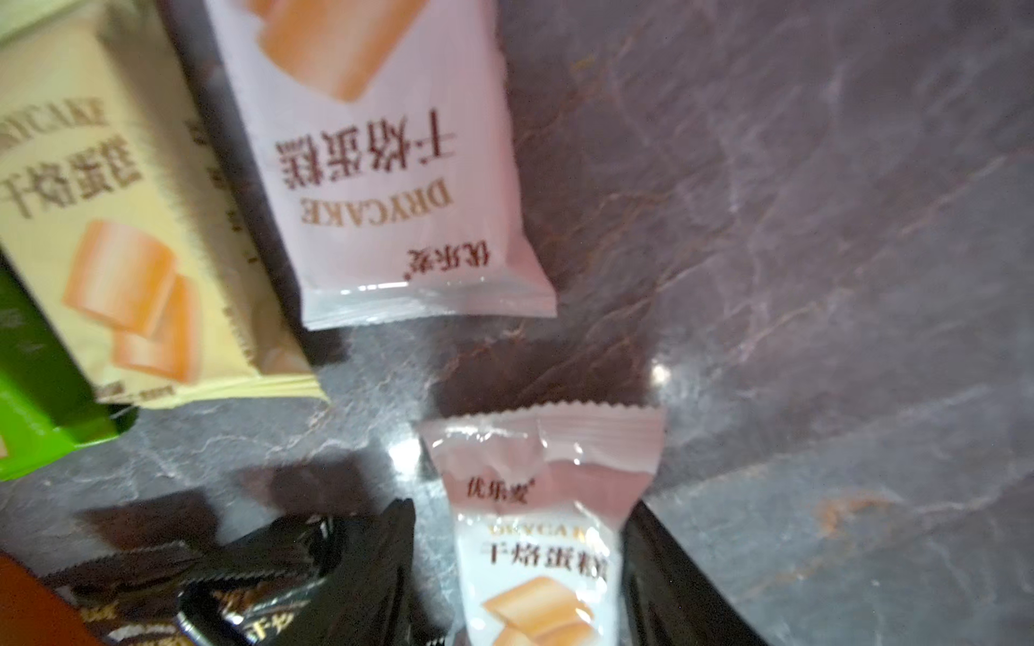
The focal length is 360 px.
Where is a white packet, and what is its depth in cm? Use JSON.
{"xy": [368, 86], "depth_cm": 5.7}
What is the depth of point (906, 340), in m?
0.079
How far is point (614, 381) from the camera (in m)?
0.088
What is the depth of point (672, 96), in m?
0.066
